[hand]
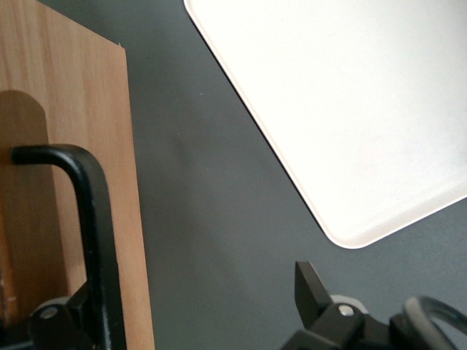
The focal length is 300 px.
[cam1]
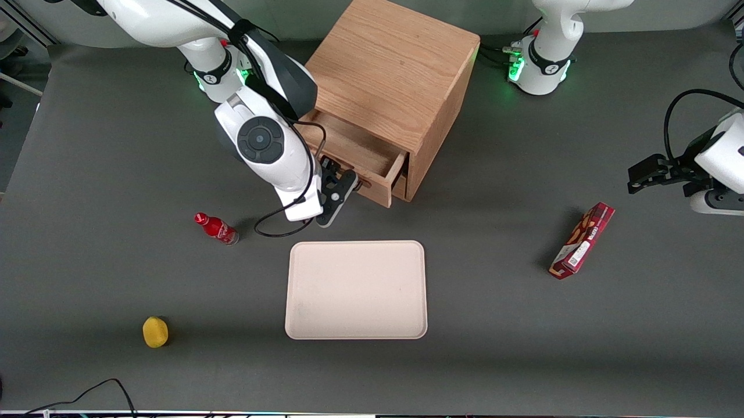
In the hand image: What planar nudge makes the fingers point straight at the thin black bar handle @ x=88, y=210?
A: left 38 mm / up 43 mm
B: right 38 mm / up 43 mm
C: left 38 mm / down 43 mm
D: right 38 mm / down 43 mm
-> A: left 38 mm / up 43 mm
